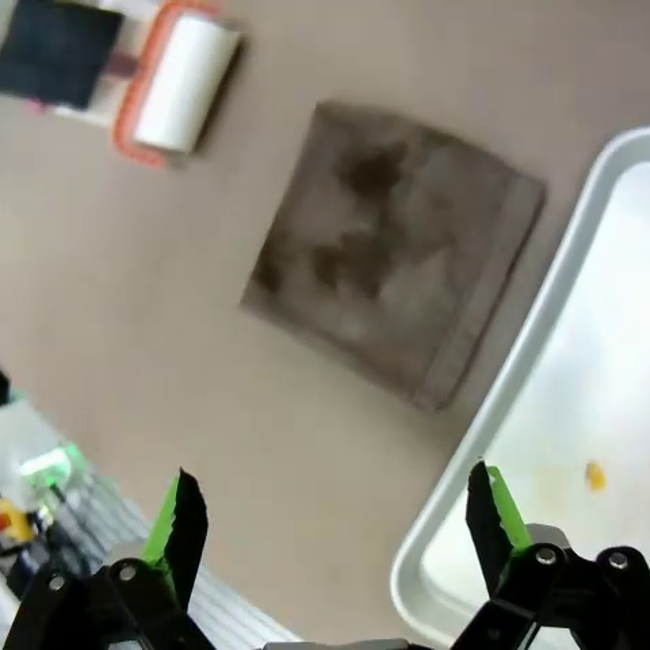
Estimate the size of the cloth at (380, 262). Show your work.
Real size ~ 15.7 cm
Opposite edges: (339, 351), (441, 132)
Size in the image = sqrt((441 - 339)**2 + (351 - 132)**2) = 242 px
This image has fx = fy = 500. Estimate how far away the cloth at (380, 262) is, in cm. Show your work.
Depth = focal length * real size / size in the image = 500 * 15.7 / 242 = 32.4 cm
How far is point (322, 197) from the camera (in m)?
0.33
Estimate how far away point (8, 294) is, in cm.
52.6
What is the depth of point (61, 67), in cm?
29.6
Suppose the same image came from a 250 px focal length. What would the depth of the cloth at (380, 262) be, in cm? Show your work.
Depth = focal length * real size / size in the image = 250 * 15.7 / 242 = 16.2 cm
